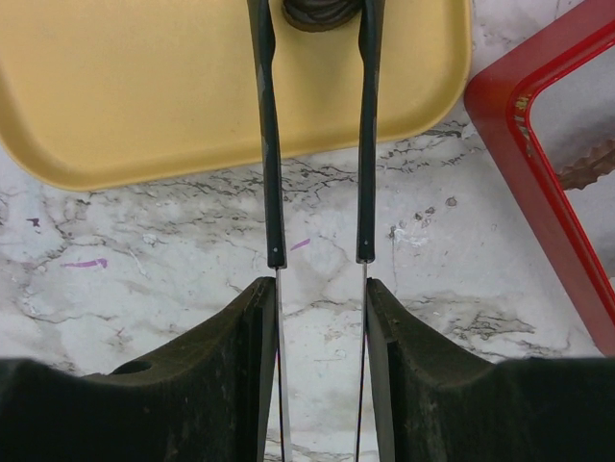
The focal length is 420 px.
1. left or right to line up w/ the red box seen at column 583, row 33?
Right
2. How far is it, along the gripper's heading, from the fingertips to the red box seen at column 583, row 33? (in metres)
0.070 metres
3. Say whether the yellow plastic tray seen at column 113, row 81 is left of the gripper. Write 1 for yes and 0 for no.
1
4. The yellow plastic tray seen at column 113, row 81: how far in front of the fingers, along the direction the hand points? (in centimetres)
9.9 centimetres
